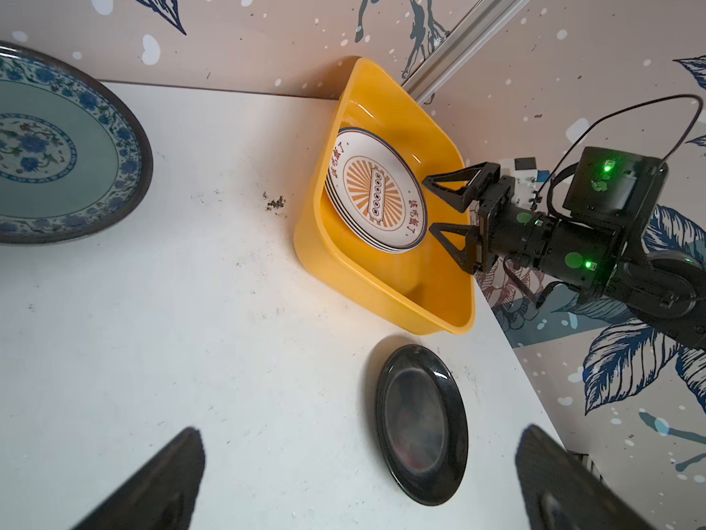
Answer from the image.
what's the real distance the surface at (694, 370) to the surface at (391, 461)
About 0.490 m.

Give me the depth of the surface at (549, 157).
About 0.517 m.

hey which is further back, the surface at (694, 370) or the surface at (61, 366)
The surface at (694, 370).

Along the viewing direction, how far away is the surface at (368, 516)?
About 0.306 m.

Work out how far the surface at (670, 521) is from the camera's viewpoint.
About 0.568 m.

The surface at (391, 461) — depth?
About 0.326 m.

please estimate depth for the surface at (140, 249)
About 0.264 m.

